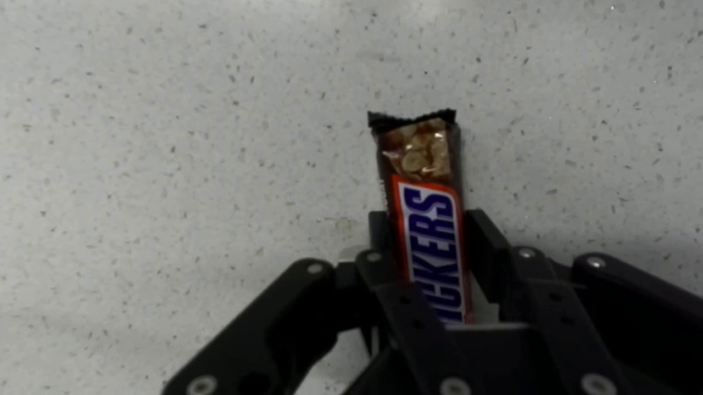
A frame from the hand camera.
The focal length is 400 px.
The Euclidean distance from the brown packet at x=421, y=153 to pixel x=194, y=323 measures 13 centimeters.
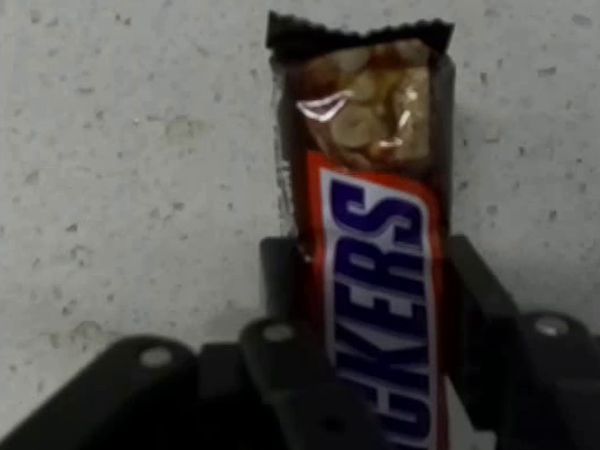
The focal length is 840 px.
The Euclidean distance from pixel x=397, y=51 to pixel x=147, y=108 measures 7 centimeters.
